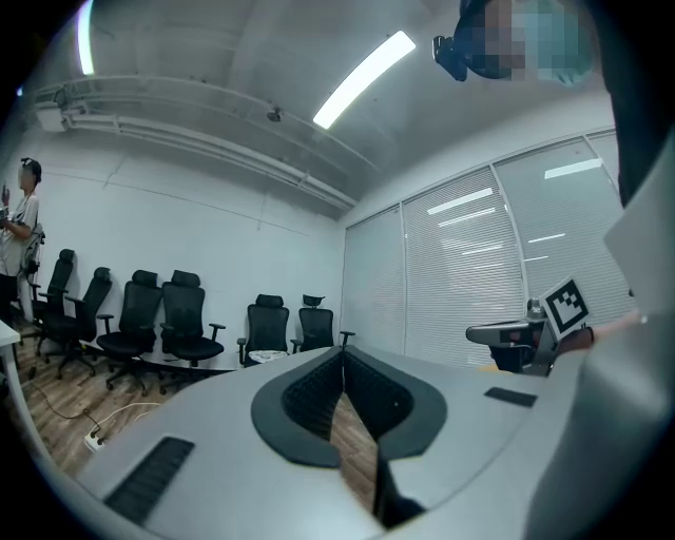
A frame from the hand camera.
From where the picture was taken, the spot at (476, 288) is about 1.10 meters away.
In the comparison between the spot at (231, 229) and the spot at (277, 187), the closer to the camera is the spot at (231, 229).
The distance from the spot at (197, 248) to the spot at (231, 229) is 0.49 meters.
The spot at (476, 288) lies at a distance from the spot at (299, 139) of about 2.87 meters.
